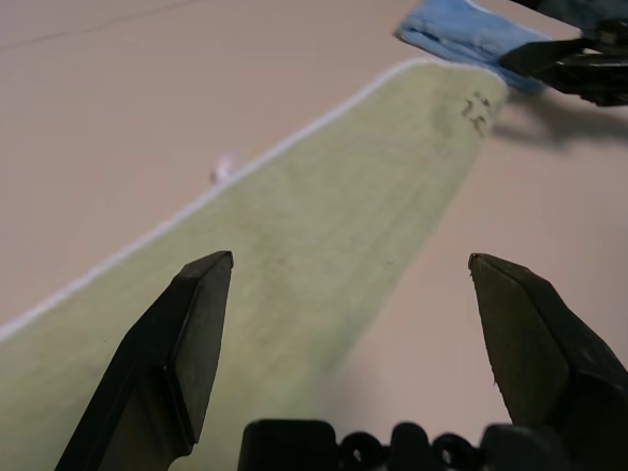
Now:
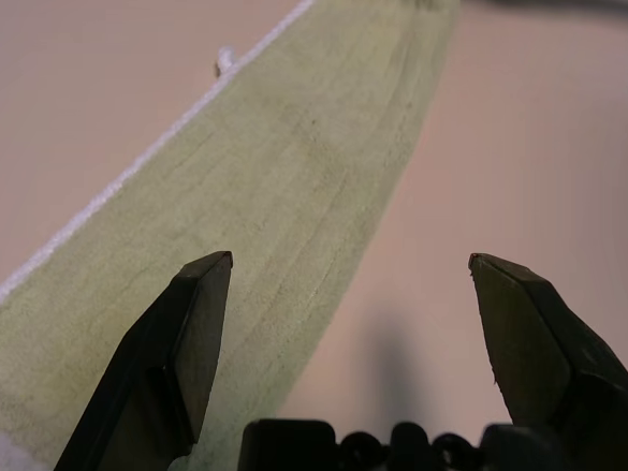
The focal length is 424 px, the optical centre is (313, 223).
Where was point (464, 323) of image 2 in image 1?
[485, 396]
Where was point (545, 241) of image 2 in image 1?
hidden
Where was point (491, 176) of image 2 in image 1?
hidden
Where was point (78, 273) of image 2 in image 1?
hidden
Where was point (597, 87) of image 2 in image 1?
[620, 214]
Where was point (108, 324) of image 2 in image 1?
hidden
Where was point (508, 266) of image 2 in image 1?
on the gripper
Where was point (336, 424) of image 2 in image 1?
hidden
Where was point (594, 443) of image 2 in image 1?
on the gripper
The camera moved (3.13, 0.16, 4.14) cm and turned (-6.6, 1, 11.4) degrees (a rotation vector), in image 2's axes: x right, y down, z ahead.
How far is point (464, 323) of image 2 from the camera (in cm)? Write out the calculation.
Match in image 1: (485, 396)
Lens distortion: small
With the camera's turn undone = (485, 396) rotated by (6.6, -1, -11.4) degrees = (496, 306)
Shift in x = 496 - 464 = 32 px
Pixels from centre = 496 - 313 = 183 px
Depth = (focal length × move right - pixels from centre × move ahead) / shift = (424 × 3.13 - 183 × 4.14) / 32 = (1327.12 - 757.62) / 32 = 569.5 / 32 = 17.8 cm
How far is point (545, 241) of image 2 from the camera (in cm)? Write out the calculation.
Match in image 1: hidden, so can't triangulate
Estimated depth ≈ 20.3 cm
